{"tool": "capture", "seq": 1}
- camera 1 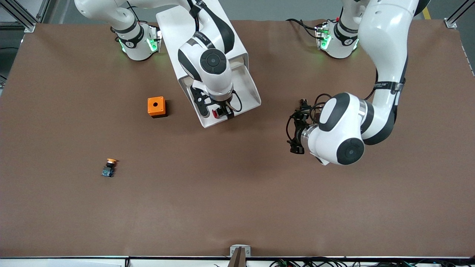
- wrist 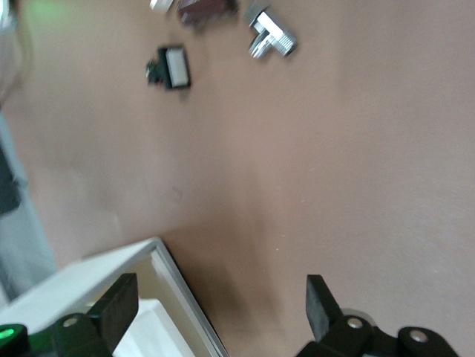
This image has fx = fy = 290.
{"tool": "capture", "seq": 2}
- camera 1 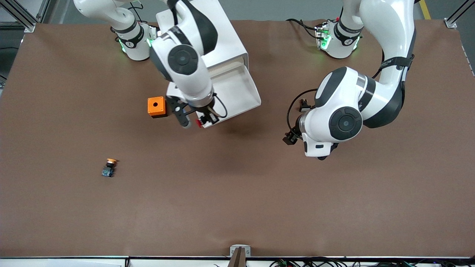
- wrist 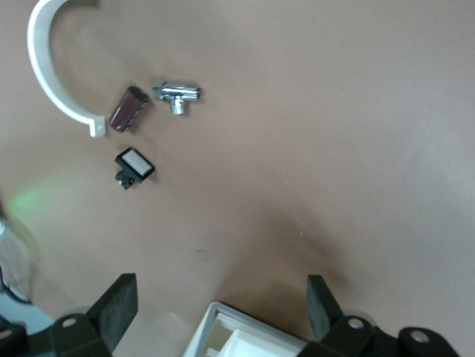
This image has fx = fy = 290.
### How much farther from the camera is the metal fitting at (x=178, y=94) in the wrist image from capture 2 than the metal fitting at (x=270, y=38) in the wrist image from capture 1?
3.2 inches

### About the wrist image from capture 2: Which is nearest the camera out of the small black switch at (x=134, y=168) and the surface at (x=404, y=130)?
the surface at (x=404, y=130)

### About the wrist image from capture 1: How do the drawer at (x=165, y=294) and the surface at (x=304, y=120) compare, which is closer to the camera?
the surface at (x=304, y=120)

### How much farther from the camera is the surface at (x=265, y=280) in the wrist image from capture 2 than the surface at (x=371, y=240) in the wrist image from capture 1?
6.6 inches

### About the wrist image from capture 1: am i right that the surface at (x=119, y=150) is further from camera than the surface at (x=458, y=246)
yes

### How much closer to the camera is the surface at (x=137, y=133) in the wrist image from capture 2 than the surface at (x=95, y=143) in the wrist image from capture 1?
3.5 inches

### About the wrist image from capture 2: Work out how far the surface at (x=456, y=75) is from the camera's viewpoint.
approx. 11.8 inches

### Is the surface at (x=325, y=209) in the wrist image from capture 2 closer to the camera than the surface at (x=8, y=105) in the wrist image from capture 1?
yes

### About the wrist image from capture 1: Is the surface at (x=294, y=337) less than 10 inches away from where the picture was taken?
no

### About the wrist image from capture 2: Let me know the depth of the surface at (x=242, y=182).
approx. 16.4 inches

